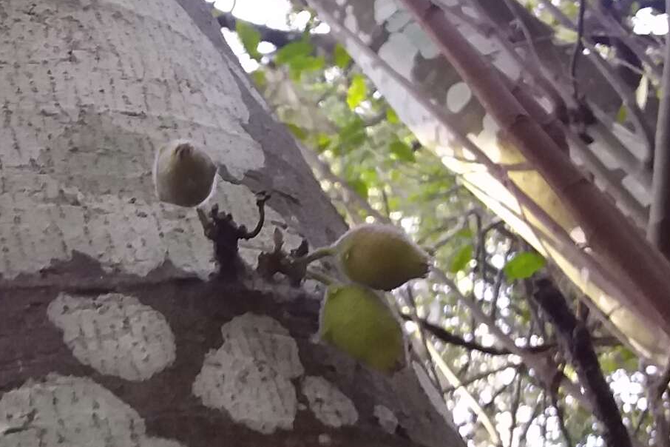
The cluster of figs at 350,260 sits 452 mm from the camera.
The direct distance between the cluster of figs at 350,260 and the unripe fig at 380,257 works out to 10 mm.
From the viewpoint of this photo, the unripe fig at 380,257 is 453 mm away.
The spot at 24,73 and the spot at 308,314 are 128 mm apart.
